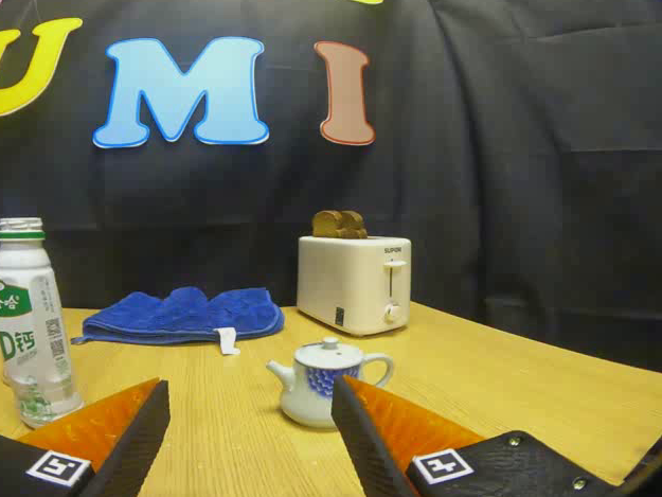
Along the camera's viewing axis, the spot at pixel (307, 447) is 231 mm out.
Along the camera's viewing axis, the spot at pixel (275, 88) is 688 mm out.
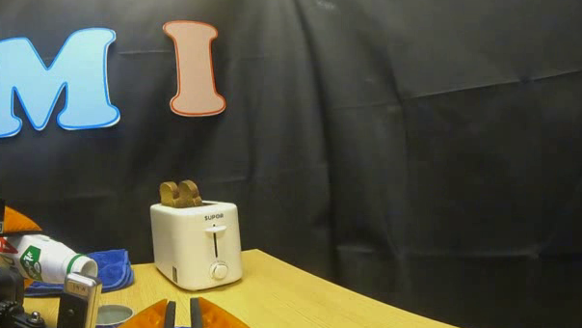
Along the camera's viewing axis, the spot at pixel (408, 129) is 623 mm out.
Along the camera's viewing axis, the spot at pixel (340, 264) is 697 mm out.
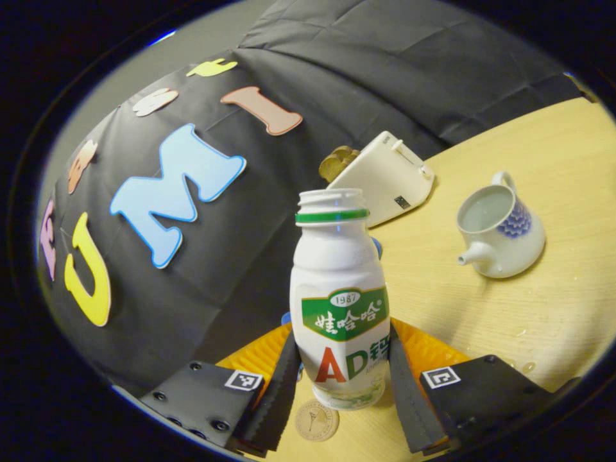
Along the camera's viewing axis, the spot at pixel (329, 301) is 88 mm out.
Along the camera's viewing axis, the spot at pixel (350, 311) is 87 mm out.
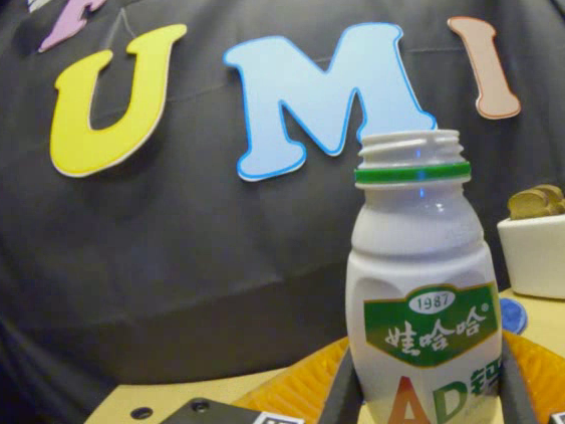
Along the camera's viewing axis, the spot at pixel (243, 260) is 476 mm out.
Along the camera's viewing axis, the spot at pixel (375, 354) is 96 mm out.
